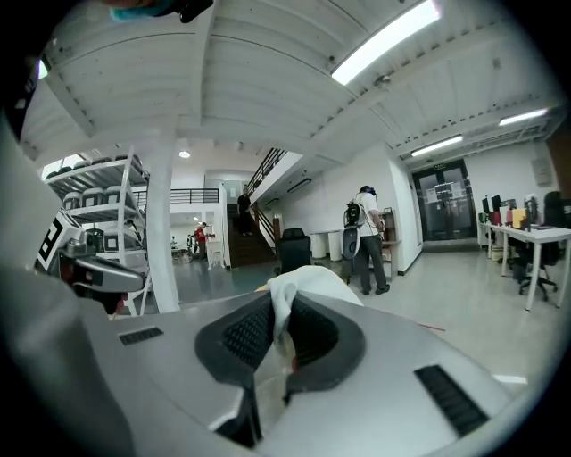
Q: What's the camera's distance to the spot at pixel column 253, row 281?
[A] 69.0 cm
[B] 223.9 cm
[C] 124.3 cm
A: B
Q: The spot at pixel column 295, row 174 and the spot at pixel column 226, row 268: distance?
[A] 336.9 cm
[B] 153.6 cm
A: A
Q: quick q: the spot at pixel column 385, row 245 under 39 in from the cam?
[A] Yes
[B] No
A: B
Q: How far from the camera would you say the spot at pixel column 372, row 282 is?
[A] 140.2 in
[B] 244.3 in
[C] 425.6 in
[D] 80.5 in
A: D
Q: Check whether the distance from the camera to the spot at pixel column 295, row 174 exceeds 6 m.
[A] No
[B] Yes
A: A
